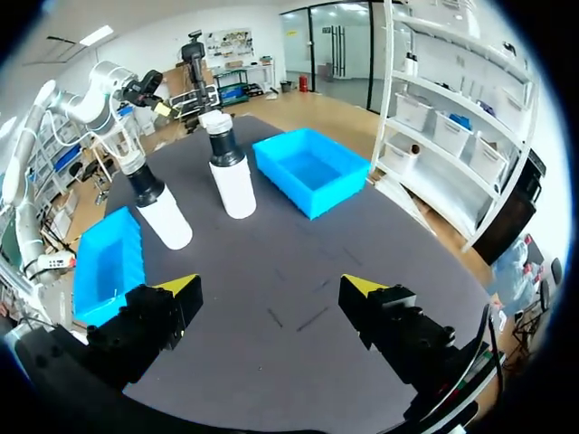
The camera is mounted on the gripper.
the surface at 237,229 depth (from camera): 0.36 m
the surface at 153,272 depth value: 0.30 m
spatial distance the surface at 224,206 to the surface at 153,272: 0.20 m
